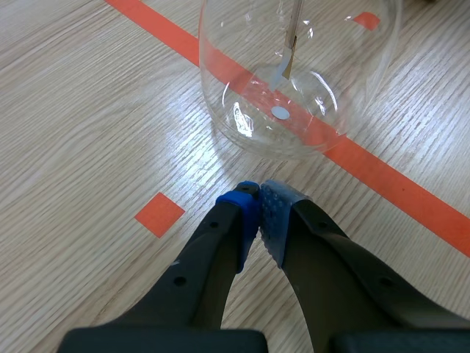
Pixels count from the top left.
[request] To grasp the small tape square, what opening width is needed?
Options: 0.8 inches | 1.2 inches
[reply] 0.8 inches
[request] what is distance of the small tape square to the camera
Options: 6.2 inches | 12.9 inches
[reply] 6.2 inches
